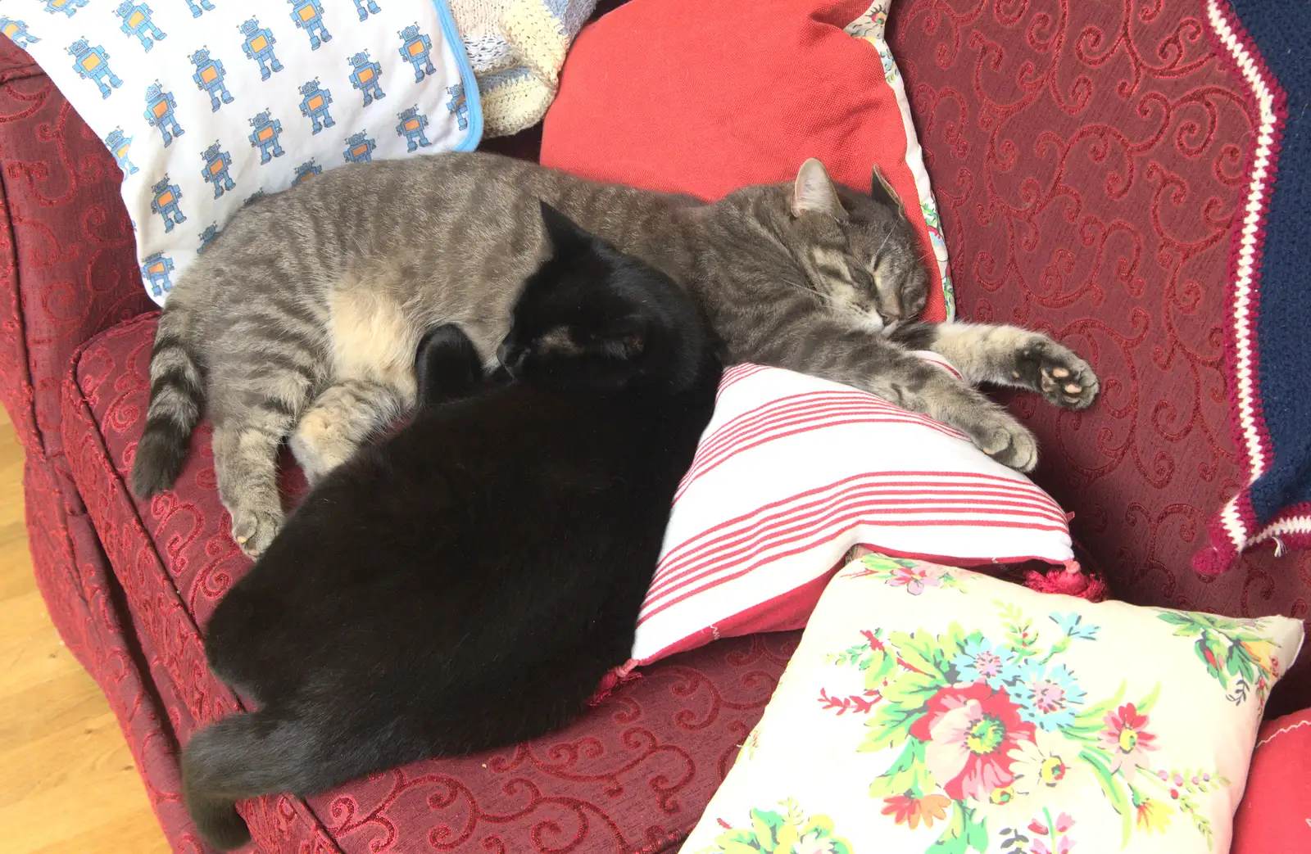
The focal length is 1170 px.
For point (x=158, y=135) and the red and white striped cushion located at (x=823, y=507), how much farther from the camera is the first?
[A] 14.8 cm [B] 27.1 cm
A
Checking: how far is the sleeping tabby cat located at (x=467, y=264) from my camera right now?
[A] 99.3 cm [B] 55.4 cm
A
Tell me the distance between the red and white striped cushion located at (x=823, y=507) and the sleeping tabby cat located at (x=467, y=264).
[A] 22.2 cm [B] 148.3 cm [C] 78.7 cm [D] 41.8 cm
D
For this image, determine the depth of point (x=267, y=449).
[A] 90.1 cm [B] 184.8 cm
A
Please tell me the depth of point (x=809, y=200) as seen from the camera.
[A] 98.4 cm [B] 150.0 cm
A
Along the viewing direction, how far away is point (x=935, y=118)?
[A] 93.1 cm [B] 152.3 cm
A
